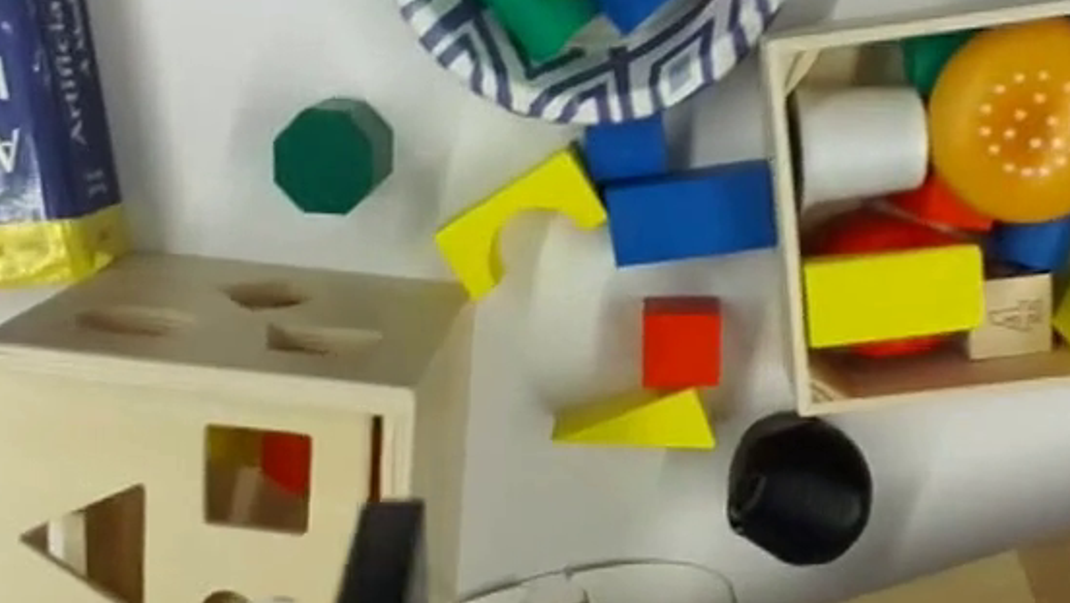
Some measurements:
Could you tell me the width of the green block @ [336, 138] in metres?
0.044 m.
